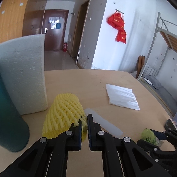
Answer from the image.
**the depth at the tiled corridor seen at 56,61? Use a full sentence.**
The camera is separated from the tiled corridor seen at 56,61 by 234.6 cm.

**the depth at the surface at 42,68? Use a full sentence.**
The camera is separated from the surface at 42,68 by 11.9 cm.

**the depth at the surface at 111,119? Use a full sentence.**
The camera is separated from the surface at 111,119 by 19.8 cm.

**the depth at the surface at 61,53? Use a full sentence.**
The camera is separated from the surface at 61,53 by 306.2 cm.

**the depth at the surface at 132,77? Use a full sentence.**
The camera is separated from the surface at 132,77 by 47.2 cm.

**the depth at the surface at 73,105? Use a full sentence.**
The camera is separated from the surface at 73,105 by 12.2 cm.

